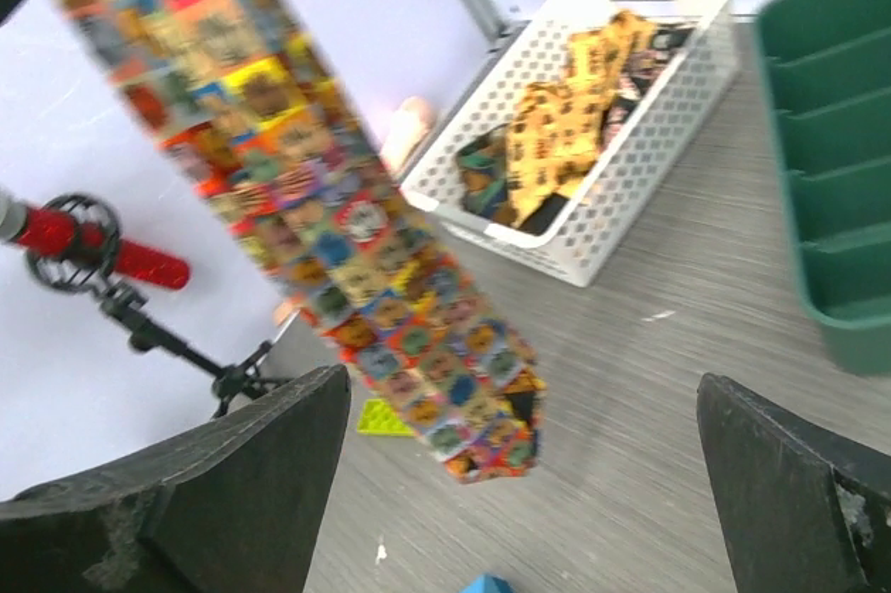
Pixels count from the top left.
- gripper has to go left to reach the basket at (570, 251)?
- Nope.
- How far is the basket at (570, 251) beyond where the jaws currently end, along the gripper axis? Tell me briefly.
- Along the tool axis, the basket at (570, 251) sits beyond the tool tip by 27.1 cm.
